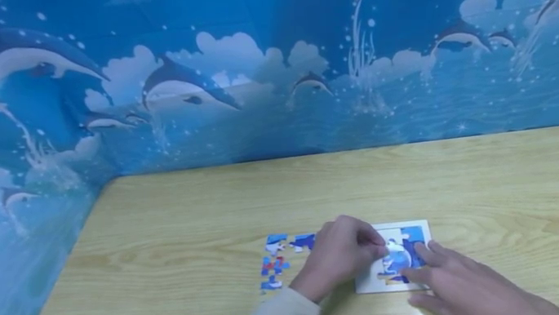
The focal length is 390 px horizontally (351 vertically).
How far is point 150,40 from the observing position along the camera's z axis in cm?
56.0

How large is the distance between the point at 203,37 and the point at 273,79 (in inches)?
4.30

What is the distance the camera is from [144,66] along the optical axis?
591 millimetres

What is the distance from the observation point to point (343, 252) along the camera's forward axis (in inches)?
17.43

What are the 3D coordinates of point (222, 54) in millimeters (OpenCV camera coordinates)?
(-75, -154, 544)

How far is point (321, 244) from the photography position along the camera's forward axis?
0.458 metres

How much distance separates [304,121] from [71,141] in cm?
36.8

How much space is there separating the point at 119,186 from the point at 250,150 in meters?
0.266

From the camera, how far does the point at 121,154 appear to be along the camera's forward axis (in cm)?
75.8

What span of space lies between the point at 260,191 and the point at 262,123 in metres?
0.127

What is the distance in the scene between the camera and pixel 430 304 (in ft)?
1.411

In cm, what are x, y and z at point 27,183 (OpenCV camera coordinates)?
(-37.4, 4.4, 62.3)

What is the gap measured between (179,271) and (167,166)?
23.2cm

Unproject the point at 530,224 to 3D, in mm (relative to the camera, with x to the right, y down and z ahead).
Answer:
(338, 100, 486)

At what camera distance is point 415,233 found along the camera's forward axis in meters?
0.522

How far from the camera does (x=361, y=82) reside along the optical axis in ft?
1.840

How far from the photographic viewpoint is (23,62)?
0.585 metres

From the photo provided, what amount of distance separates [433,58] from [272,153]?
328 millimetres
